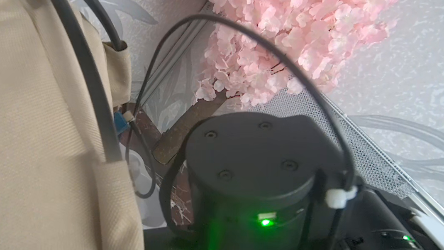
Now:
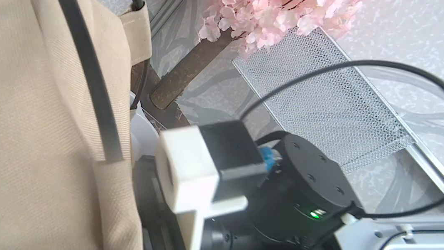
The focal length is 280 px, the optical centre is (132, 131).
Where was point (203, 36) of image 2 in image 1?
[199, 96]
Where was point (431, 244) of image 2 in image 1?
moved
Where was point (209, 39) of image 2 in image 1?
[206, 99]
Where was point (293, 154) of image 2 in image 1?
moved
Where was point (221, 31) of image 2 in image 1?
[217, 92]
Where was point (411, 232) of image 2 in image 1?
moved
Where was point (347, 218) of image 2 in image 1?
moved
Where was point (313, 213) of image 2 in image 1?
moved
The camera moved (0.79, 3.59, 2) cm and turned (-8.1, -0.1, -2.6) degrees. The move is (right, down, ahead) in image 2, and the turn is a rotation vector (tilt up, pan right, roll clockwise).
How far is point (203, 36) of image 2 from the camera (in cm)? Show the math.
Match in image 1: (199, 96)
Lens distortion: small, but non-square pixels can throw off triangulation
Depth: about 60.8 cm
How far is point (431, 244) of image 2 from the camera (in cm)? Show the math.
Match in image 1: it moved, so can't triangulate
Depth: about 23.2 cm
